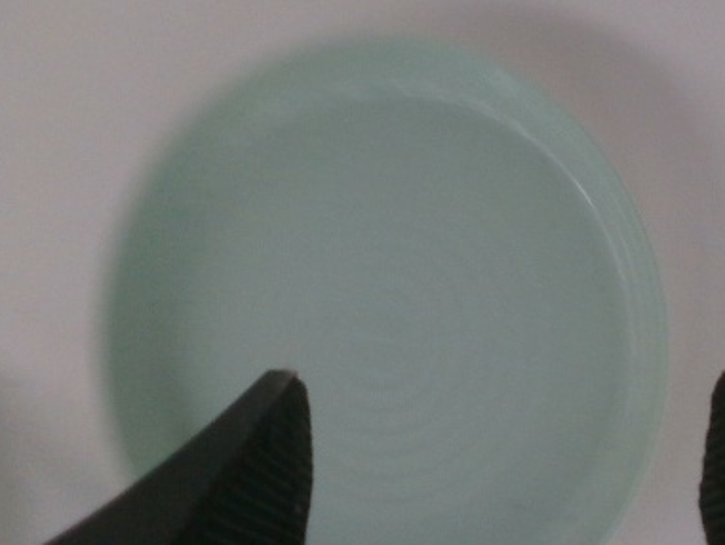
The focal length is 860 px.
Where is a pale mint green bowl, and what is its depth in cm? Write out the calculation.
Location: (389, 242)
Edges: (111, 292), (661, 292)
Size in pixels = 661 - 111 = 550 px
True size ≈ 18.2 cm
Depth = focal length · true size / size in pixels = 860 · 18.2 / 550 = 28.5 cm
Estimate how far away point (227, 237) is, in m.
0.295
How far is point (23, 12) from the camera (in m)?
0.339
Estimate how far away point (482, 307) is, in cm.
26.6
